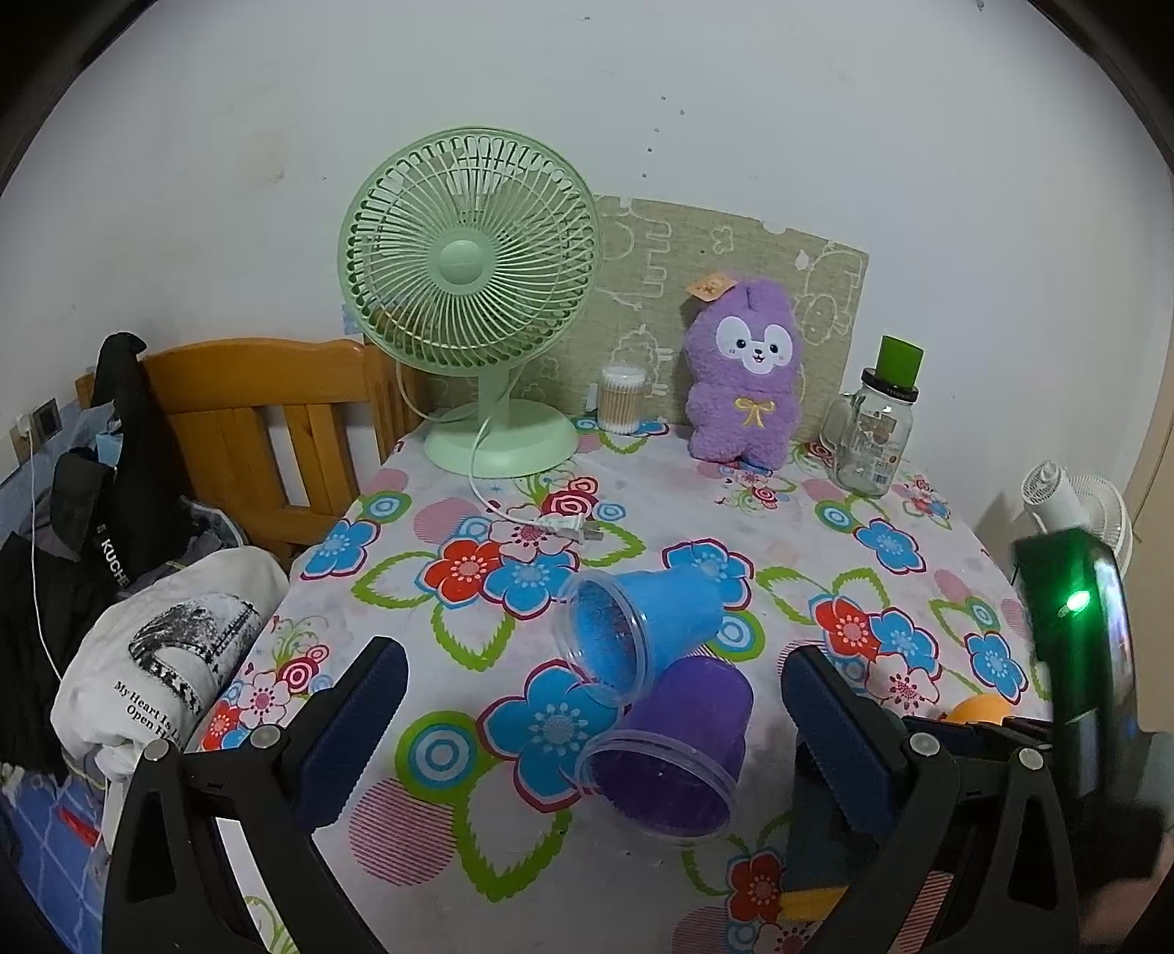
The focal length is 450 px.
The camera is 23 cm above the tabletop.
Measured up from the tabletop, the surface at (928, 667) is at 0 cm.
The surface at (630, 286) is 18 cm above the tabletop.
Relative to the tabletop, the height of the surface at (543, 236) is 23 cm.
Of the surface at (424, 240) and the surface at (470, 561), the surface at (470, 561) is lower.
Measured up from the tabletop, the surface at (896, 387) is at 14 cm.
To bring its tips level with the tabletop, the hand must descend 13 cm.
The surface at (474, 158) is 30 cm above the tabletop.
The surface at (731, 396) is 8 cm above the tabletop.
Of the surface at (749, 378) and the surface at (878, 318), the surface at (878, 318) is higher.
